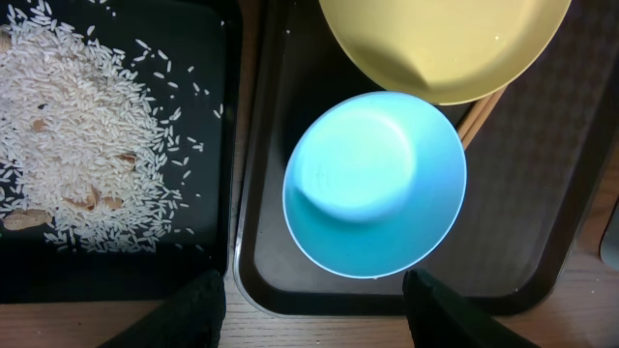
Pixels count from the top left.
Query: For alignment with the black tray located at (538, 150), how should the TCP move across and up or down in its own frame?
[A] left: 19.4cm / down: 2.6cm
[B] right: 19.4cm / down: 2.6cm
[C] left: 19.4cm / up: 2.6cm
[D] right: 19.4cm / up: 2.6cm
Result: B
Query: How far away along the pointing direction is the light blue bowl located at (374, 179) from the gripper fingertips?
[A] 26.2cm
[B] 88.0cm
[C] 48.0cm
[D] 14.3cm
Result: D
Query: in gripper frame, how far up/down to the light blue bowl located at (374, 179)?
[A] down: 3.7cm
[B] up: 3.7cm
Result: A
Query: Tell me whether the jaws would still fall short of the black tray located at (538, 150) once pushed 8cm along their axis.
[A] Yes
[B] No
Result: A
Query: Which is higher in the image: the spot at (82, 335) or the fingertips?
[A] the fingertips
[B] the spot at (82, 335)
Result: A
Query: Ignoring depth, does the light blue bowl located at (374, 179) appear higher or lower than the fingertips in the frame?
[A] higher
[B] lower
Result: A
